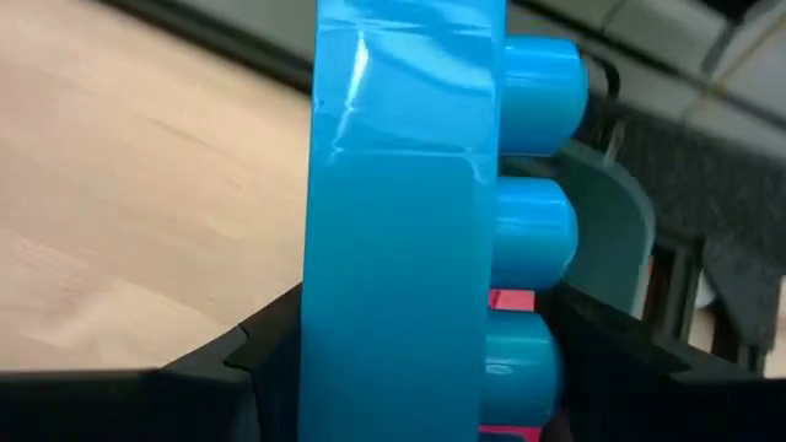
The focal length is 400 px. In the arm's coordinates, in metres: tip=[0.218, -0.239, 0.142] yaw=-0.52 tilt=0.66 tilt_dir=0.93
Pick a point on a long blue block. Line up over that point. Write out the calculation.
Long blue block: pixel (405, 221)
Where the gripper would land: (433, 289)
Error right in the image: about -0.013 m
Error up in the image: about 0.008 m
Image right, in the arm's axes = (cos(yaw), sin(yaw)) = (cos(-0.52), sin(-0.52)) = (0.868, -0.497)
Image up, in the arm's axes = (-sin(yaw), cos(yaw)) = (0.497, 0.868)
Move = error right * image right + error up * image up = -0.013 * (0.868, -0.497) + 0.008 * (0.497, 0.868) = (-0.007, 0.013) m
Target = tip + move = (0.218, -0.239) + (-0.007, 0.013) = (0.211, -0.226) m
Distance to move = sqrt((-0.007)^2 + 0.013^2) = 0.015 m
Already lined up (within 0.02 m)? 0.015 < 0.02, so yes
